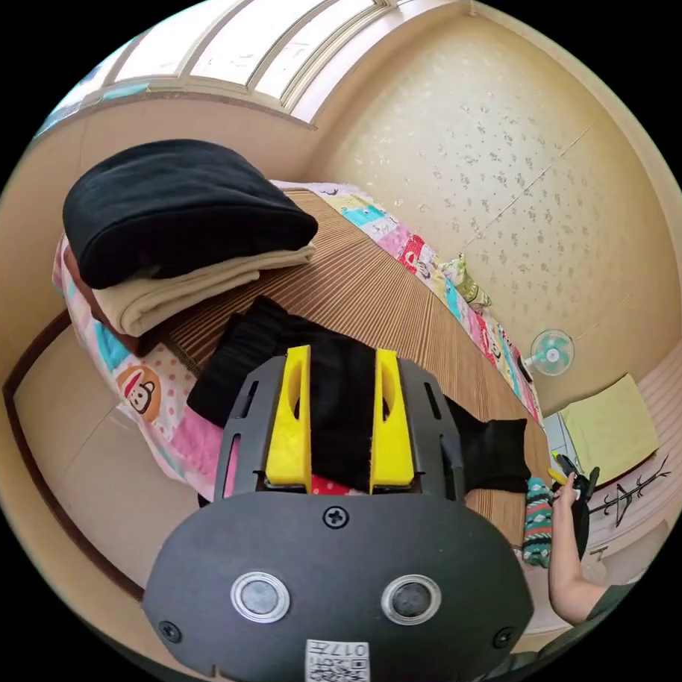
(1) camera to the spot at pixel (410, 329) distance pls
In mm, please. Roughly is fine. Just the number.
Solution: 591
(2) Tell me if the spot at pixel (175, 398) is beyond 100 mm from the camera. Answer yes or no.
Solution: Yes
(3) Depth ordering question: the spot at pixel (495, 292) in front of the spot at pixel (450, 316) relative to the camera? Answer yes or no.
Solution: No
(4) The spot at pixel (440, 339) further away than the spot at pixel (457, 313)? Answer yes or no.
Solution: No
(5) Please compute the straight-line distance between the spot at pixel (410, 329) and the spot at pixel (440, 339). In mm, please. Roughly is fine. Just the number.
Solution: 168
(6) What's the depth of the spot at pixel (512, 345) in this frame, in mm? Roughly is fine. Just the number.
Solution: 1430
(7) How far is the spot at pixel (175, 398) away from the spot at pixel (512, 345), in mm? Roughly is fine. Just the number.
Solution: 2054
